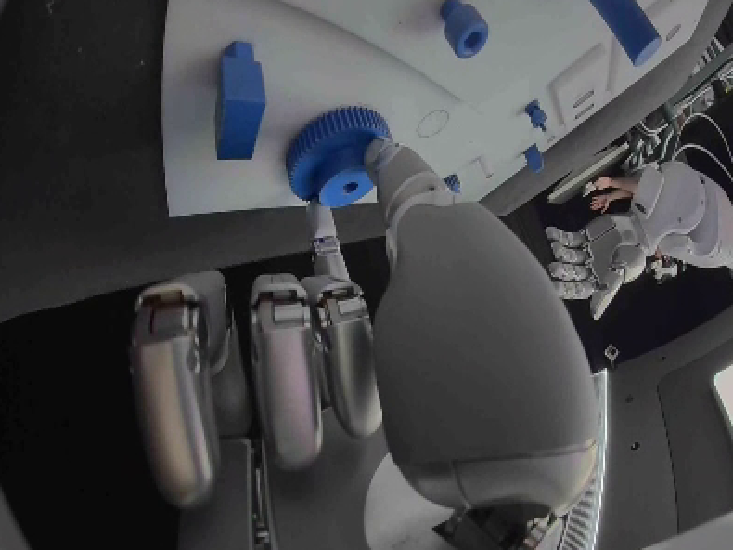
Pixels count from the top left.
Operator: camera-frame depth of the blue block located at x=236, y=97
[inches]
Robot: That's 2.2 inches.
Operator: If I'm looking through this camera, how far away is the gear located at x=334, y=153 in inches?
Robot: That's 4.8 inches.
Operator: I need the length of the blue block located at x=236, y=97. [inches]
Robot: Approximately 1.3 inches.
